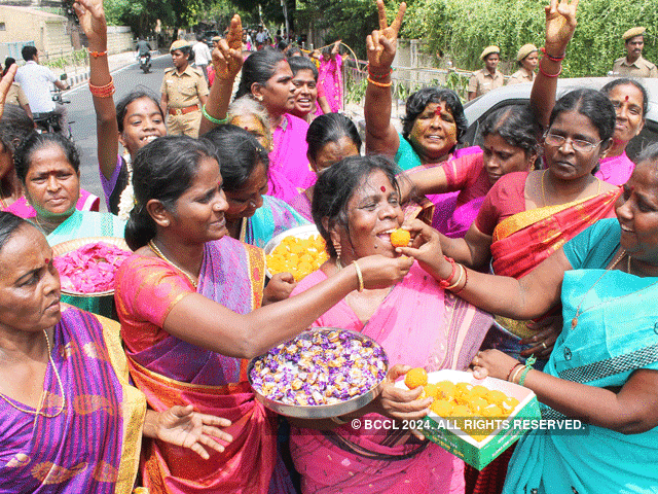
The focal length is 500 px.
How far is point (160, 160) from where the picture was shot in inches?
76.7

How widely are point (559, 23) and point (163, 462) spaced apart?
3.01m

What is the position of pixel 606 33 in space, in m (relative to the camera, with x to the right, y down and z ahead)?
(6.50, -5.01, 11.84)

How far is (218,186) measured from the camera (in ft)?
6.76

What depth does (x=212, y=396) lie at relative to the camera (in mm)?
2021

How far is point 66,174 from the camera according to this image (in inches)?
108

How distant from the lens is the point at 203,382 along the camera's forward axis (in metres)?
2.01

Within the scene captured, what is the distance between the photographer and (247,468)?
85.0 inches

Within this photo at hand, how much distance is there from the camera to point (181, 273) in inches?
79.2

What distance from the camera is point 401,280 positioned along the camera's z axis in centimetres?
216

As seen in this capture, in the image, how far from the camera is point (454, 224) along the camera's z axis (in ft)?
11.2

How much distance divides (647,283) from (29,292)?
2.07m

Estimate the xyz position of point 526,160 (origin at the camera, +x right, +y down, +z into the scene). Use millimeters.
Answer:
(1227, -538, 3125)

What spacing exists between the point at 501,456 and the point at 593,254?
1.22 m

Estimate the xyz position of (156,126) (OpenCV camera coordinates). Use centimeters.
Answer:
(-127, -89, 372)

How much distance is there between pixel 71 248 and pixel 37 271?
2.80ft

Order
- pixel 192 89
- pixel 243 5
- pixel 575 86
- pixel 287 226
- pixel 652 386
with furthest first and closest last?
1. pixel 243 5
2. pixel 192 89
3. pixel 575 86
4. pixel 287 226
5. pixel 652 386

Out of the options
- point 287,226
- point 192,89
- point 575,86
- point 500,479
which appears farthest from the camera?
point 192,89

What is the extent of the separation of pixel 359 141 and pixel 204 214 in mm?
1976

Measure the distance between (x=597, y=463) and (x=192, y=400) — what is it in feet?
5.20

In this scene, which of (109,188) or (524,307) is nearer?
(524,307)

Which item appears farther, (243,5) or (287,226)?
(243,5)

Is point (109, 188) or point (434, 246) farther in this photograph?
point (109, 188)
